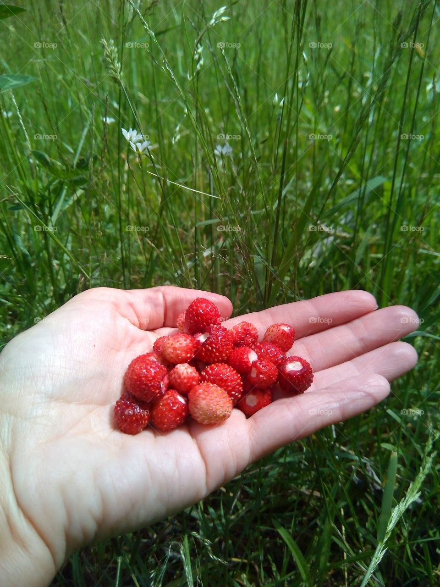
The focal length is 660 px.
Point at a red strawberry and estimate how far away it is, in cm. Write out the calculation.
Location: (146, 379)
Endpoints: (135, 358), (156, 400)
Apparent size = √((156 − 135)² + (400 − 358)²) = 47 px
Real size ≈ 1.8 cm
Depth = focal length × real size ÷ apparent size = 660 × 1.8 ÷ 47 = 25.3 cm
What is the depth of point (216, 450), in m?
0.230
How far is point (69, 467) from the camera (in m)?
0.216
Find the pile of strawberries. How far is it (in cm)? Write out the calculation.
Location: (207, 371)
Endpoints: (116, 401), (290, 347)
Apparent size = √((290 − 116)² + (401 − 347)²) = 182 px
Real size ≈ 7.3 cm
Depth = focal length × real size ÷ apparent size = 660 × 7.3 ÷ 182 = 26.5 cm
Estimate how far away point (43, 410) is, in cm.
22.9
